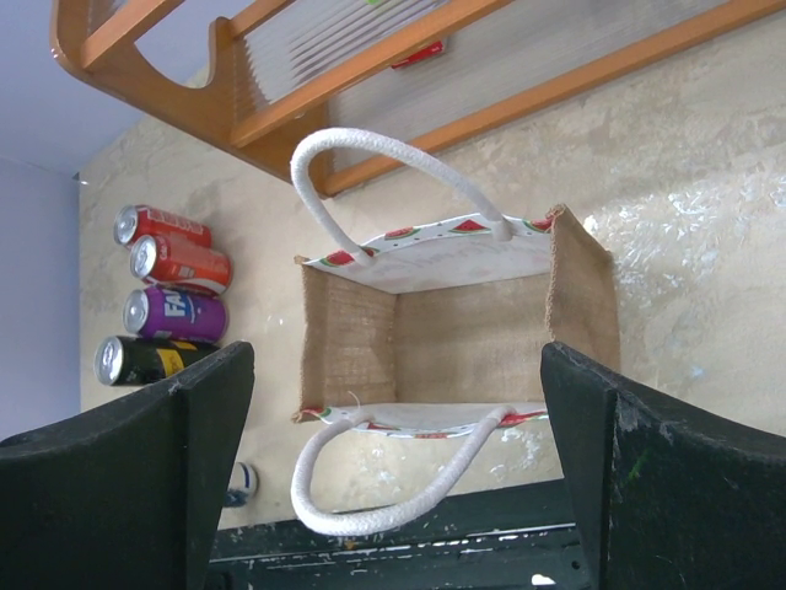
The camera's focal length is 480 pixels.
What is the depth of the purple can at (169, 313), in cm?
57.3
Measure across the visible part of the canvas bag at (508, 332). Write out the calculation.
Actual size ≈ 25.2 cm
Opposite edges: (306, 332), (618, 332)
Apparent size = 618 - 306 = 312 px
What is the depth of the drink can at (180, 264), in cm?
60.7
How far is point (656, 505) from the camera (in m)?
0.083
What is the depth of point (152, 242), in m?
0.575
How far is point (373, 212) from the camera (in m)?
0.555
